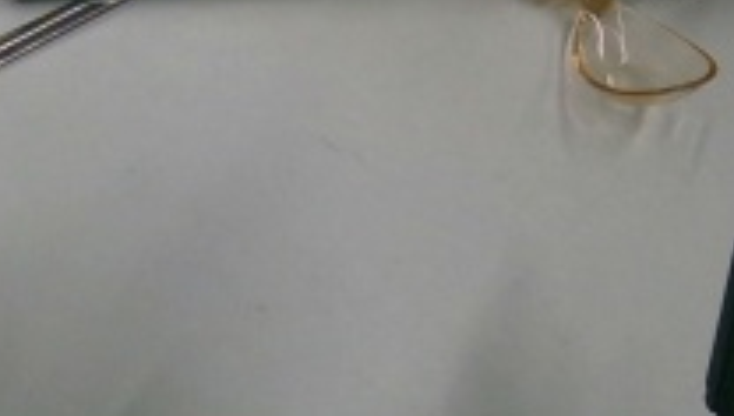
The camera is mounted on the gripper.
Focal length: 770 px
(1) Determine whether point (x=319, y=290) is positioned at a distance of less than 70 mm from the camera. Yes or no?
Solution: No.
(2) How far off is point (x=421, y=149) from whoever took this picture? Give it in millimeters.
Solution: Maybe 171 mm.
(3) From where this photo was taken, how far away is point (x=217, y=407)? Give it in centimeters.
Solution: I'd estimate 12.7 cm.
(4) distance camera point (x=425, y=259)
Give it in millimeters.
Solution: Depth: 154 mm.
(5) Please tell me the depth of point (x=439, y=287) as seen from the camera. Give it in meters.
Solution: 0.151 m or so.
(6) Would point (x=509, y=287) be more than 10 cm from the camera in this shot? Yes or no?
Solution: Yes.
